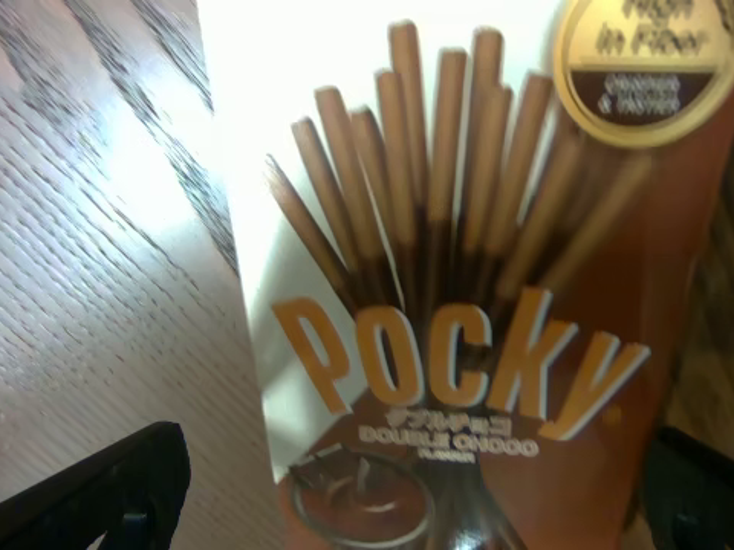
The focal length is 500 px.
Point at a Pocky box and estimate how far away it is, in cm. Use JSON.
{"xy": [473, 197], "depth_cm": 7.5}
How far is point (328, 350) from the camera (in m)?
0.09
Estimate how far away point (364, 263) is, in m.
0.08
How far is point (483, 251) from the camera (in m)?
0.08
